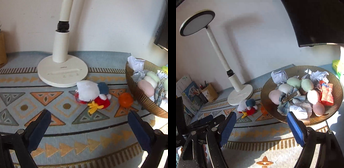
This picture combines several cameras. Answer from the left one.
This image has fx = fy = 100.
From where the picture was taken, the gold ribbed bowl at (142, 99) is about 20.1 cm away.
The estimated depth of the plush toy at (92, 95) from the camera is 22.0 cm.
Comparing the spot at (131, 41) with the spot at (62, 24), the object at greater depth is the spot at (131, 41).
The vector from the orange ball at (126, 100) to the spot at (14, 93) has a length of 28.3 cm.
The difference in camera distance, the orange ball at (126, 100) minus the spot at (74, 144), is 7.3 cm.
